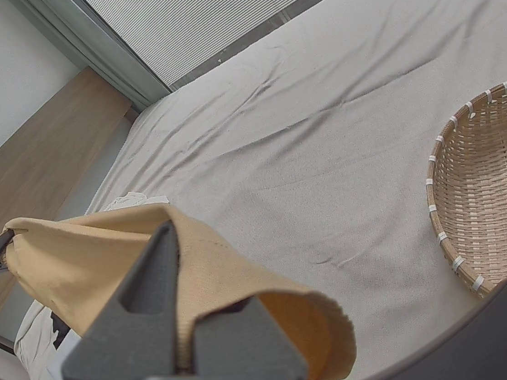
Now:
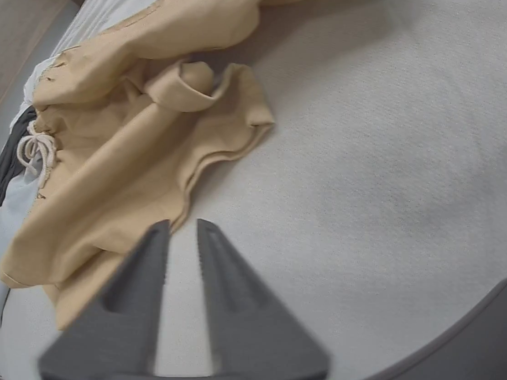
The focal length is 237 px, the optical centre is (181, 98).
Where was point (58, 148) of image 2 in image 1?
hidden
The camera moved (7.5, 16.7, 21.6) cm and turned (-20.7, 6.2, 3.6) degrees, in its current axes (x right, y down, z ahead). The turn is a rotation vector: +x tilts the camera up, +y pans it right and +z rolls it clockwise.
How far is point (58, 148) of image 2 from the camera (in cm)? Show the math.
Same point in image 1: hidden, so can't triangulate
Depth by eye ≈ 31.2 cm
